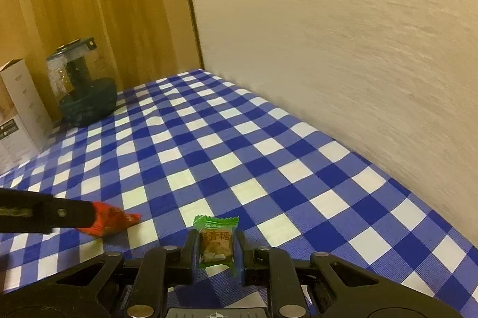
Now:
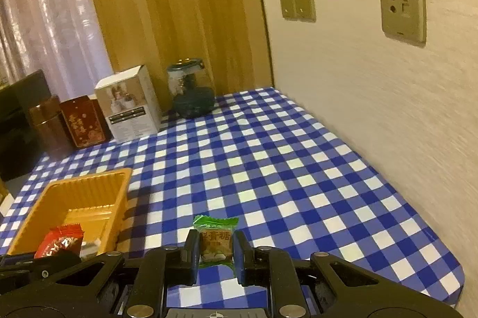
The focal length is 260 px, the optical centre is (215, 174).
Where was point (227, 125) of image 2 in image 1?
[131, 130]
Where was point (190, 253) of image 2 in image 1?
on the gripper
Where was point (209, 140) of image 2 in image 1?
[100, 158]
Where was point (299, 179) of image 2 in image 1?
[263, 228]
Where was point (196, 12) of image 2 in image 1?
out of view
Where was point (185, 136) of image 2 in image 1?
[71, 155]
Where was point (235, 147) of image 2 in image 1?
[137, 167]
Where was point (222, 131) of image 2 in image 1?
[124, 140]
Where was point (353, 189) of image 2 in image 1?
[379, 235]
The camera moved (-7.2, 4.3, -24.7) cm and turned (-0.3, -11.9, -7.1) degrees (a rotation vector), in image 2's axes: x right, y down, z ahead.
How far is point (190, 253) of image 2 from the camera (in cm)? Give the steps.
Same point in image 1: it moves with the camera, so can't triangulate
Estimated depth ≈ 10.2 cm
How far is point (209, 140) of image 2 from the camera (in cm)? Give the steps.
Same point in image 1: (100, 158)
Lens distortion: too large to triangulate
Estimated depth ≈ 62.7 cm
